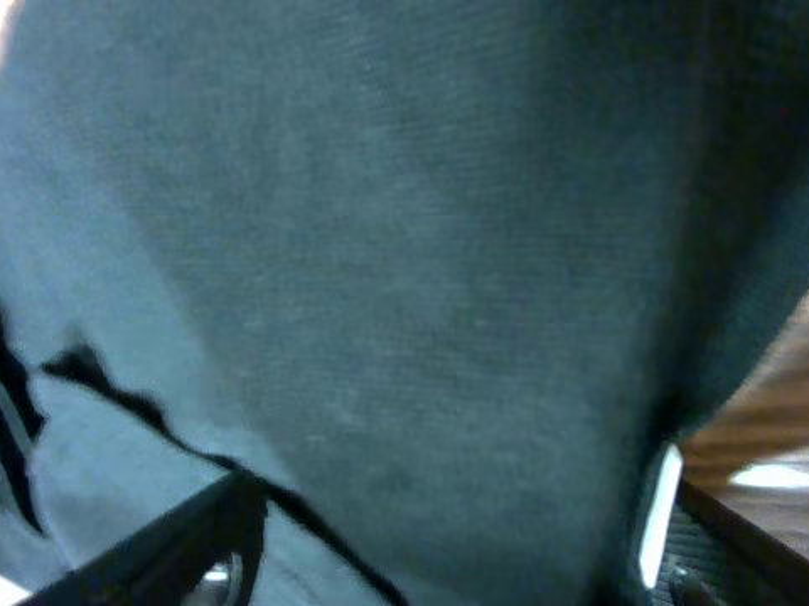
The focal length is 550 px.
Vertically, in the tool's frame, how far is it from the tool tip's line to the white tag? (Unit: millimeters)
Down: 3 mm
find the forward offset of the dark cloth near (425, 233) from the fingertips along the gripper's pointing direction
(Unit: millimeters)
15 mm
Which way should you move, and how far in each direction, so you point directly at the dark cloth near (425, 233)?
A. left: 4 mm, down: 44 mm B. left: 4 mm, up: 44 mm
B
In this wrist-cam shot, is the white tag on the left or the right side of the fingers?
A. right B. left
A
Could you estimate how far the white tag is from the camera?
A. 264 mm B. 154 mm C. 451 mm D. 90 mm
D
